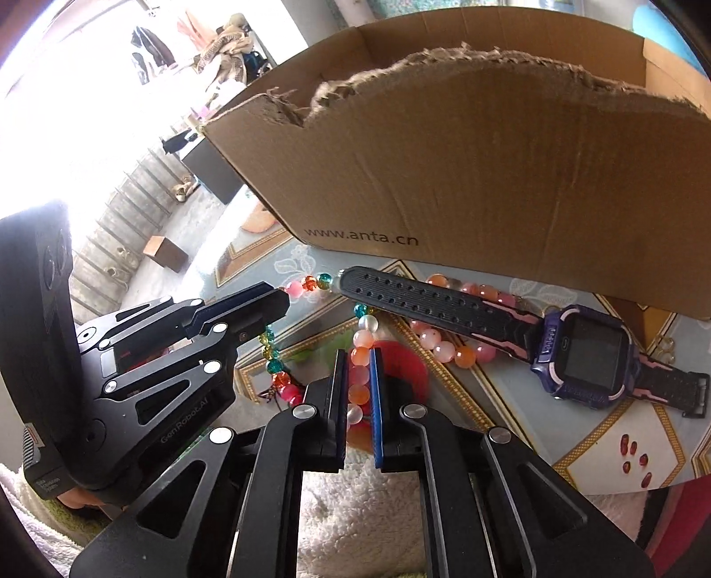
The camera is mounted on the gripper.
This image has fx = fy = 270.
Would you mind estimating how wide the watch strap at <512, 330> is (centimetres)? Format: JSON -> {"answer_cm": 2.0}
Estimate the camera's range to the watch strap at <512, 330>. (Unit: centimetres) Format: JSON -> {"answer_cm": 11.3}
